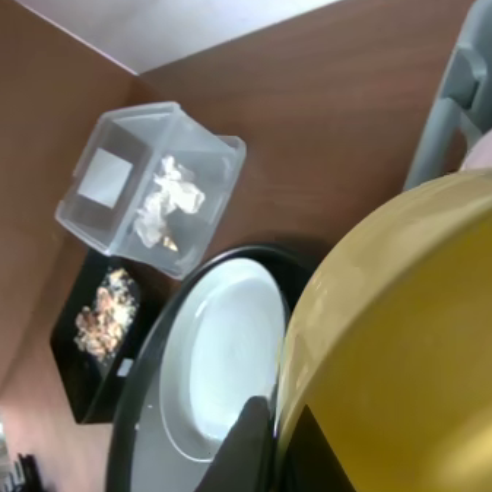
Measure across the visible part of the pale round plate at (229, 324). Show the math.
Physical size ≈ 18.5 cm
Edges: (201, 460), (241, 258)
Size in the image = sqrt((241 - 201)^2 + (460 - 258)^2) = 206 px
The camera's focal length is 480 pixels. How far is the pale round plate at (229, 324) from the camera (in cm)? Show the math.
Depth = focal length * physical size / size in the image = 480 * 18.5 / 206 = 43.1 cm
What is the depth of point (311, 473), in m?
0.064
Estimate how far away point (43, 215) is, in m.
1.032
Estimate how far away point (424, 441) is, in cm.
13.4
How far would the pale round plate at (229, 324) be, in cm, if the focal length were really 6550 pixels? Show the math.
Depth = focal length * physical size / size in the image = 6550 * 18.5 / 206 = 588.2 cm
